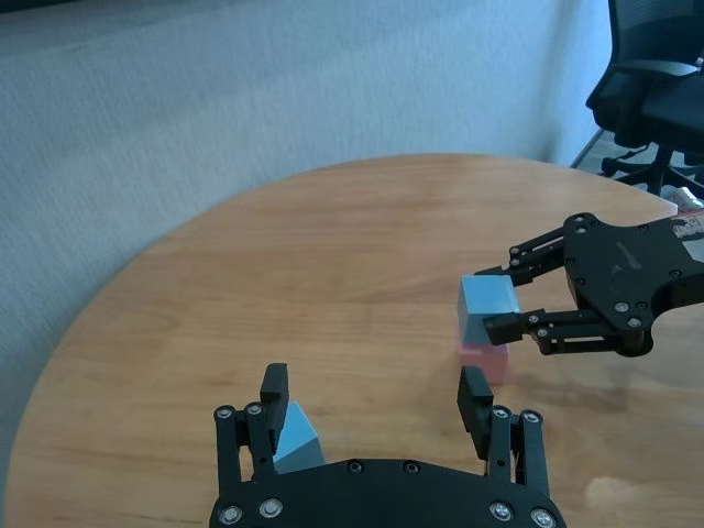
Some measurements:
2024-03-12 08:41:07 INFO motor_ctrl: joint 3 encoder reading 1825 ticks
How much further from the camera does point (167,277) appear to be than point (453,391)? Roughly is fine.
15cm
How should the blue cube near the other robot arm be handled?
Hold it steadily by its opposite flat sides and lift it straight up so the pink block below isn't knocked.
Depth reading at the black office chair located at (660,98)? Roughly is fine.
143cm
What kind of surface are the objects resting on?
They are on a light brown wooden table with a rounded edge.
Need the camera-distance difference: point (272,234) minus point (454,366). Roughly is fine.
18cm
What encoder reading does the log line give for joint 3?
The log line gives an encoder reading of 1825 ticks for joint 3.
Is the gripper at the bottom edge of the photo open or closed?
It is open, with its two fingers spread apart.
